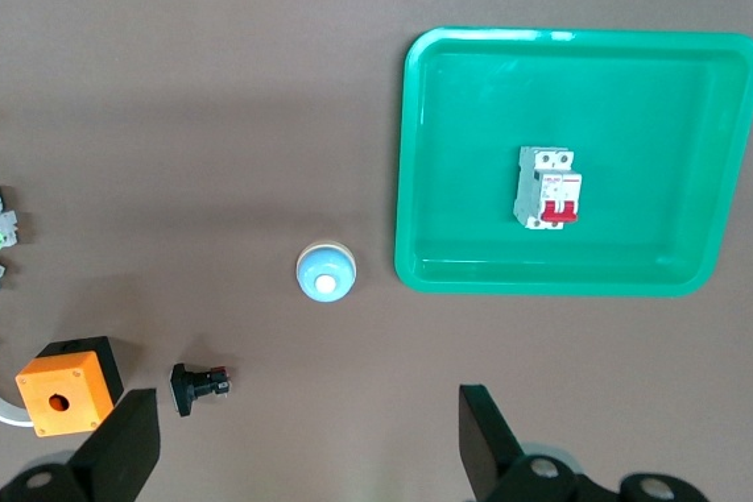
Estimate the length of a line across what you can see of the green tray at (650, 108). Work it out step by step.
True size ≈ 26.4 cm
Edge pixels: (575, 294), (580, 30)
Apparent size = sqrt((580 - 575)^2 + (294 - 30)^2) = 264 px
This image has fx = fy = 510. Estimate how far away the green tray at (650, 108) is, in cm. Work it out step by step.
Depth = focal length * true size / apparent size = 510 * 26.4 / 264 = 51.0 cm
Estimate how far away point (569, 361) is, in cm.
59.0
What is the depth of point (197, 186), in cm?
53.0
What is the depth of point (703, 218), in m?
0.518
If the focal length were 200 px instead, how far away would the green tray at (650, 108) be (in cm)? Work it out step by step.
Depth = focal length * true size / apparent size = 200 * 26.4 / 264 = 20.0 cm
